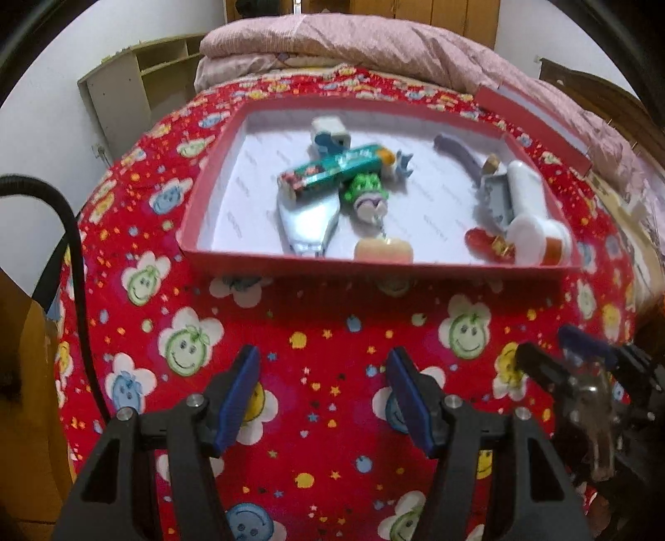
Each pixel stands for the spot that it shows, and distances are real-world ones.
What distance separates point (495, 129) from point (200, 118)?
1.168ft

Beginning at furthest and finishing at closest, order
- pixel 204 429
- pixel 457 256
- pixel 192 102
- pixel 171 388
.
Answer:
pixel 192 102 > pixel 457 256 > pixel 171 388 > pixel 204 429

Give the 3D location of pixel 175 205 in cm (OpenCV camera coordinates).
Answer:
(-11.2, -6.1, 16.6)

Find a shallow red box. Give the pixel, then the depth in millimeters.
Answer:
[291,264], 118 millimeters

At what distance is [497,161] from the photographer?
16.5 cm

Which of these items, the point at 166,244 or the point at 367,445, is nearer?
the point at 367,445

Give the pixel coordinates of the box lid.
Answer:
(532, 119)

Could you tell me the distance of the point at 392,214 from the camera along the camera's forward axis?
162 mm

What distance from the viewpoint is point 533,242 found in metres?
0.123

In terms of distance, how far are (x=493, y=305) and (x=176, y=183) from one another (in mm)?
256

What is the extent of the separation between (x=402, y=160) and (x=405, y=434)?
0.584 ft

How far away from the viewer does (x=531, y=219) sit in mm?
122

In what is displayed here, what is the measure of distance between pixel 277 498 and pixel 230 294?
0.116 meters

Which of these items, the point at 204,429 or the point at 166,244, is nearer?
the point at 204,429

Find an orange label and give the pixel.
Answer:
[552,251]

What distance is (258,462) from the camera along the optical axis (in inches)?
4.02

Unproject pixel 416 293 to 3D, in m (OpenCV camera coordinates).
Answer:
(0.055, 0.005, 0.141)

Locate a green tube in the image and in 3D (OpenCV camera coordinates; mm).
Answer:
[333,171], at (7, -69, 144)

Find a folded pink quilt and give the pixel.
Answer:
(374, 46)

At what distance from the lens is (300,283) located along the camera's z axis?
0.143 metres

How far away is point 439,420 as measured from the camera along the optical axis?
2.66 inches

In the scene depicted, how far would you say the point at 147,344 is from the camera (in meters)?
0.123
